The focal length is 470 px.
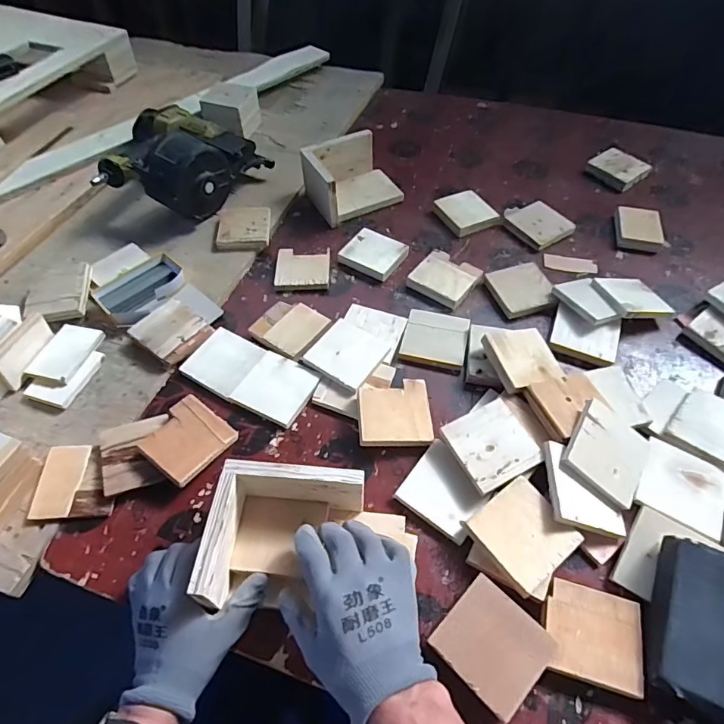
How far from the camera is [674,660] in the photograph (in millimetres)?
423

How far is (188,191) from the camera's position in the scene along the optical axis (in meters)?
0.770

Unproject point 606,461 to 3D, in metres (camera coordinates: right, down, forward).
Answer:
(0.281, 0.114, 0.536)

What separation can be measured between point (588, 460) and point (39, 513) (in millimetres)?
618

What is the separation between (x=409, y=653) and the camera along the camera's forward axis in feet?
1.209

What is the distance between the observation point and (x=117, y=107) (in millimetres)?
1017

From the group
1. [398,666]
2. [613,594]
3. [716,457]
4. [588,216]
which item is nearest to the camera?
[398,666]

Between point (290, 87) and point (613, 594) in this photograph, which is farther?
point (290, 87)

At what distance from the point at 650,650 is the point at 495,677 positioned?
0.153 metres

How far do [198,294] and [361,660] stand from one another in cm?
55.5

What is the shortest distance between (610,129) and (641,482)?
0.793 m

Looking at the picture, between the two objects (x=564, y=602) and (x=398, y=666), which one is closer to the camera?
(x=398, y=666)

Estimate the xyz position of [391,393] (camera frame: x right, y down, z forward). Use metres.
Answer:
(0.039, 0.041, 0.603)

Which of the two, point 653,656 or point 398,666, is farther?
point 653,656

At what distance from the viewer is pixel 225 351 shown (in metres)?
0.657

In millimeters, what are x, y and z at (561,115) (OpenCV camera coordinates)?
(434, -536, 1016)

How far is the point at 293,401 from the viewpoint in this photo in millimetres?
614

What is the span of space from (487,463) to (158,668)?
37.7 cm

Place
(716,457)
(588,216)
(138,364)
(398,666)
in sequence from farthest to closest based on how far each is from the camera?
(588,216)
(138,364)
(716,457)
(398,666)

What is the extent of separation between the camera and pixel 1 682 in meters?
1.049

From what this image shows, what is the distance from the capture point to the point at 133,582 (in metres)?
0.461

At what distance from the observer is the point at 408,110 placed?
1.073m

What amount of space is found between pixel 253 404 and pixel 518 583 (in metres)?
0.372
